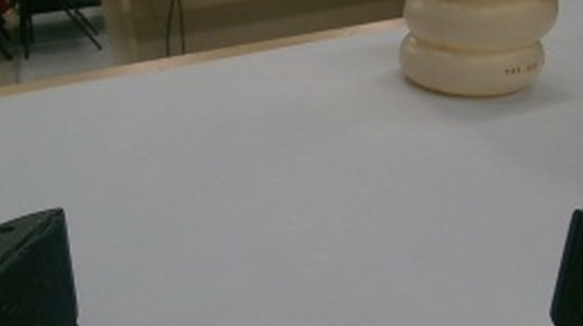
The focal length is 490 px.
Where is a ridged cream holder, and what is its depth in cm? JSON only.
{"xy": [480, 7], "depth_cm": 31.6}
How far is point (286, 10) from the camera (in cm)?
165.8
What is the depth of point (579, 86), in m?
0.36
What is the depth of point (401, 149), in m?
0.29
